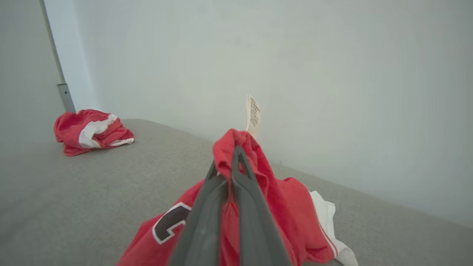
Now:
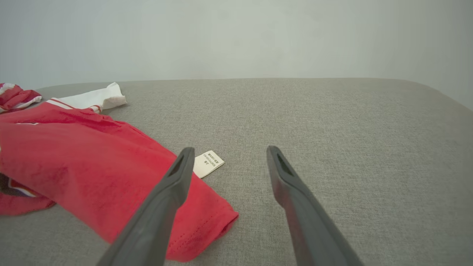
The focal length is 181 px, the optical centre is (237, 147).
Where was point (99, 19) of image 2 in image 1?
[201, 77]
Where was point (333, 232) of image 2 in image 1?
on the gripper
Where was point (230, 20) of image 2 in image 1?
[320, 108]
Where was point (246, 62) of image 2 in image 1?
[325, 149]
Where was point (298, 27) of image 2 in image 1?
[397, 133]
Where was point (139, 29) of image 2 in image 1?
[230, 93]
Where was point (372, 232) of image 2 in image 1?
out of view
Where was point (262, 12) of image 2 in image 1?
[359, 109]
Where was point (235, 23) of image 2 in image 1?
[325, 111]
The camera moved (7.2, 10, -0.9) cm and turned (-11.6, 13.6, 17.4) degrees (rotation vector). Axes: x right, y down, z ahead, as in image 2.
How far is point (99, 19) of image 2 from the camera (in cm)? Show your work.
In image 1: (201, 77)
Lens distortion: too large to triangulate
Estimated depth ≈ 52.3 cm
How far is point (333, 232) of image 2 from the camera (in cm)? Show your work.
In image 1: it moves with the camera, so can't triangulate
Estimated depth ≈ 6.1 cm
